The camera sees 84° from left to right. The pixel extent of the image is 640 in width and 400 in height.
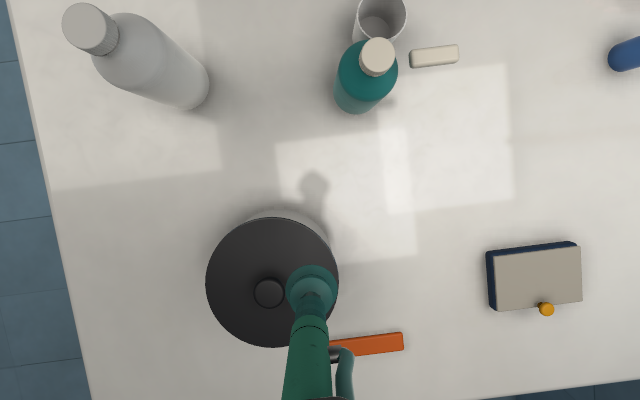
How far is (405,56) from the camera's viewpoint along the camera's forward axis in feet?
1.649

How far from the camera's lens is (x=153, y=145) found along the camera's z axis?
511 mm

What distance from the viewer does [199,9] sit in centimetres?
49.1

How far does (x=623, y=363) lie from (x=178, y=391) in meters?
0.701

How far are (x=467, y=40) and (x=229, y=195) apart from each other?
1.329 ft

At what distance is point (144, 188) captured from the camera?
51.8 cm

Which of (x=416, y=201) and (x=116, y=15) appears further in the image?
(x=416, y=201)

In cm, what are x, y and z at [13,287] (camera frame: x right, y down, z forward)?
(-124.1, 35.4, 144.0)

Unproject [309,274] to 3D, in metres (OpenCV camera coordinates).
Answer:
(-0.006, 0.045, 0.216)

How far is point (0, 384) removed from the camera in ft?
4.877

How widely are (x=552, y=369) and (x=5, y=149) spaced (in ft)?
6.044

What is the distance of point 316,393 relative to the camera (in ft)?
0.374

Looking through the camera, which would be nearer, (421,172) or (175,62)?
(175,62)

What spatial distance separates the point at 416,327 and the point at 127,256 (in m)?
0.450

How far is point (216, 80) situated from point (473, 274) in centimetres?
47.4

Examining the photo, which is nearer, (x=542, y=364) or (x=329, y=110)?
(x=329, y=110)

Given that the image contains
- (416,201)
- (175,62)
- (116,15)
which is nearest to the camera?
(116,15)

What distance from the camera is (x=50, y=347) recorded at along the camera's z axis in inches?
57.94

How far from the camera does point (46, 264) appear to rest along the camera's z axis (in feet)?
4.697

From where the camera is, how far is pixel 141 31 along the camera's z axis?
33.2 centimetres

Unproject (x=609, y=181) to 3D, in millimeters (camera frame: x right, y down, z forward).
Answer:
(430, -27, 528)

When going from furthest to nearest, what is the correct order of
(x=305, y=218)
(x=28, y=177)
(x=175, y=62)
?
1. (x=28, y=177)
2. (x=305, y=218)
3. (x=175, y=62)

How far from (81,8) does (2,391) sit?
1917 mm
